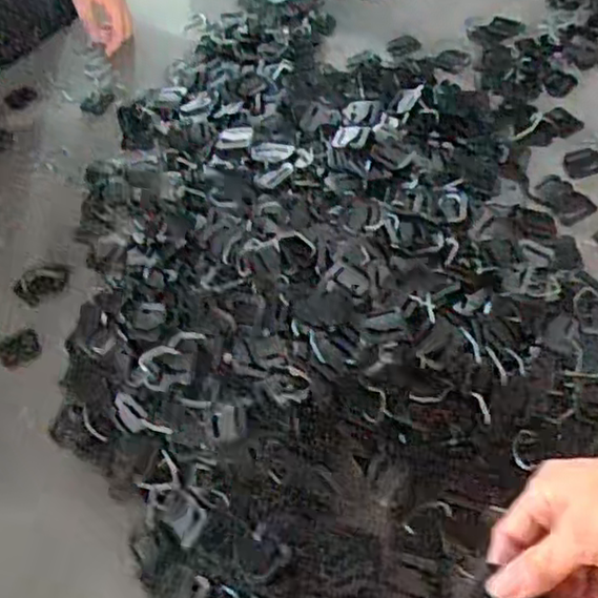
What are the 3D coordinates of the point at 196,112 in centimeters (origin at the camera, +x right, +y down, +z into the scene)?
(-12.2, -22.0, 84.8)

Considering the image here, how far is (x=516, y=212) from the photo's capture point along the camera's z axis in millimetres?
708

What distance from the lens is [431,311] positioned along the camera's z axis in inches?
24.18

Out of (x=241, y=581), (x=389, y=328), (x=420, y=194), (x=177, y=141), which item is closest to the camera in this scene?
(x=241, y=581)

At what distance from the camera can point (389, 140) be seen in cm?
73.5

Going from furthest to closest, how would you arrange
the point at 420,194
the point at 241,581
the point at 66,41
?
the point at 66,41
the point at 420,194
the point at 241,581

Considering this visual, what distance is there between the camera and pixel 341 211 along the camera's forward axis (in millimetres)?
672

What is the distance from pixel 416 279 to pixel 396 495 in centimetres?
18.6

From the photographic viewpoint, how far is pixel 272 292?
0.640 m

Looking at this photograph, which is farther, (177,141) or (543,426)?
(177,141)

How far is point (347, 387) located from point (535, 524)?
0.253m

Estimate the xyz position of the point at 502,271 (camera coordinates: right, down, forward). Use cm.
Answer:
(18.6, -2.5, 65.3)

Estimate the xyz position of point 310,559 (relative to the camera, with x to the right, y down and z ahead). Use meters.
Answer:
(0.009, 0.200, 0.554)

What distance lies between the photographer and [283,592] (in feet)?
1.786

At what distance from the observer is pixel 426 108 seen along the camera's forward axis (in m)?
0.782

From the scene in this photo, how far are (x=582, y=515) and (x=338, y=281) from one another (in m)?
0.344

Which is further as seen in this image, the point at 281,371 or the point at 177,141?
the point at 177,141

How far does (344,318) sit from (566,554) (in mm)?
320

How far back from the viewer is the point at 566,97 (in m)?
0.810

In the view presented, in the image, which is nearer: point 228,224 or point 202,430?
point 202,430

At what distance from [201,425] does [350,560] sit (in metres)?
0.163

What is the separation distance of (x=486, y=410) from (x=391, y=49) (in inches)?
19.52

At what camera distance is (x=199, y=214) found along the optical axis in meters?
0.710
